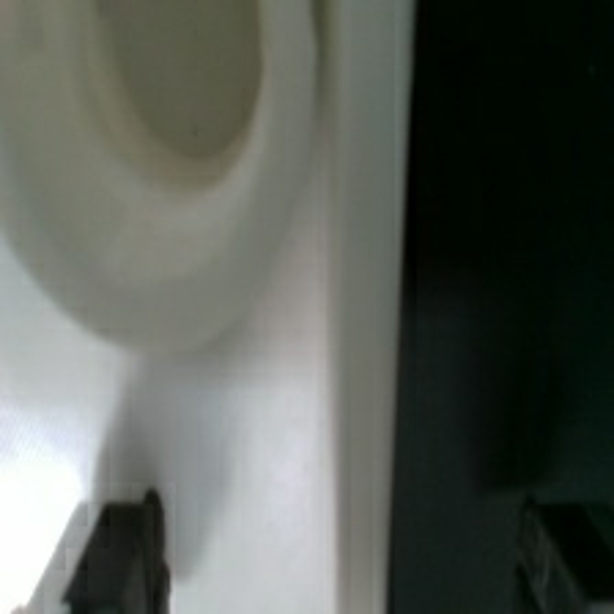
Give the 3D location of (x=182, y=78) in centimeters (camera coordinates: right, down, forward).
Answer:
(-2.4, -2.3, 7.9)

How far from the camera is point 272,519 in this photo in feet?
0.34

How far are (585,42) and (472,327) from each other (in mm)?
36

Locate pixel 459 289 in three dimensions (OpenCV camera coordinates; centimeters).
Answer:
(3.1, -0.2, 9.1)

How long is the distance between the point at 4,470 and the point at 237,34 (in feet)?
0.24

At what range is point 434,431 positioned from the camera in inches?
3.91

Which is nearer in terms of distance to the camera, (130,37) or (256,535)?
(130,37)

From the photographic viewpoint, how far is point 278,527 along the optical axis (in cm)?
10.3

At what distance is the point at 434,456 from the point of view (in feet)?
0.33

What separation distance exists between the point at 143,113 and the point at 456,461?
0.08 meters

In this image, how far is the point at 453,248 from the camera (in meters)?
0.09

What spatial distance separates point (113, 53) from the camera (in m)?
0.08

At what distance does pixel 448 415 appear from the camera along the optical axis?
9.8 centimetres

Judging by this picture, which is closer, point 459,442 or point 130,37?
point 130,37

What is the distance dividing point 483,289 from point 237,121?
5.4 centimetres

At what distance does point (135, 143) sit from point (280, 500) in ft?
0.18

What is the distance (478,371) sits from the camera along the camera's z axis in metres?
0.10

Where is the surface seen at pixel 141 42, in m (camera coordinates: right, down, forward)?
(-0.030, -0.026, 0.078)

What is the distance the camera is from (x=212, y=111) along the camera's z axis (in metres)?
0.08
